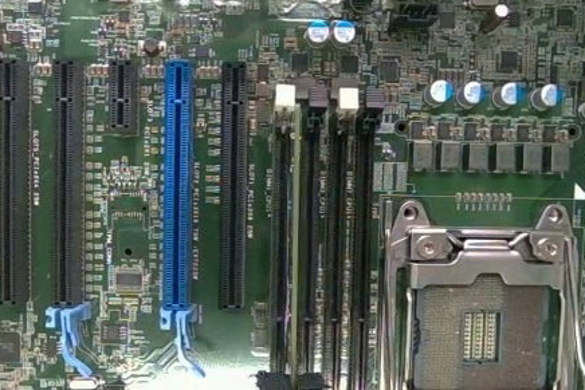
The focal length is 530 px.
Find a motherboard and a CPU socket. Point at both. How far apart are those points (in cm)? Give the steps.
Motherboard: at (207, 174), depth ≈ 20.3 cm
CPU socket: at (481, 345), depth ≈ 20.5 cm
Gap across the image ≈ 12.5 cm
Depth gap = 20.5 − 20.3 = 0.2 cm
Straight-line distance = √(gap across the image² + depth gap²) = √(12.5² + 0.2²) = 12.5 cm
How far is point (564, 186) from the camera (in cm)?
20.6
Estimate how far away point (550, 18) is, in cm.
20.3
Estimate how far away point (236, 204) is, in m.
0.201
